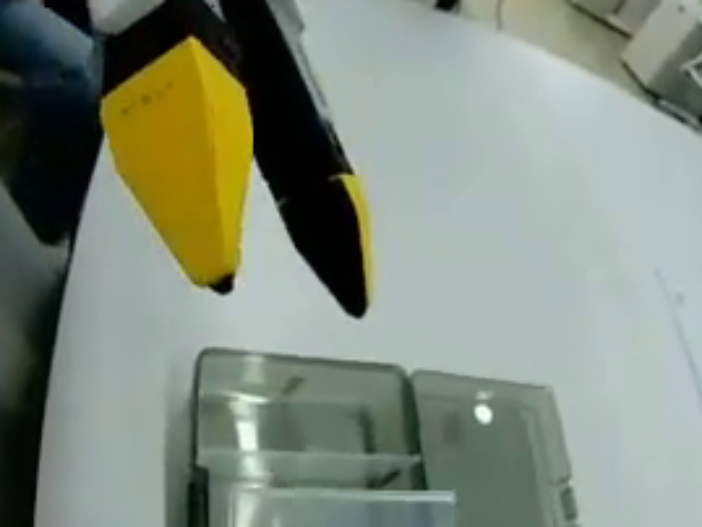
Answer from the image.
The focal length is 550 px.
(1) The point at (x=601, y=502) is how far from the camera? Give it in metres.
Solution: 0.347 metres
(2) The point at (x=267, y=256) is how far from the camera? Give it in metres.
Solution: 0.371 metres
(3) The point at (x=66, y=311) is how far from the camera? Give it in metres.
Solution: 0.295 metres
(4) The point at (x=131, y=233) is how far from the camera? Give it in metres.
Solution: 0.344 metres
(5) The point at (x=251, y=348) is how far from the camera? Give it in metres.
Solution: 0.324 metres
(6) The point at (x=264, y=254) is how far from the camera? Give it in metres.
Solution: 0.372 metres
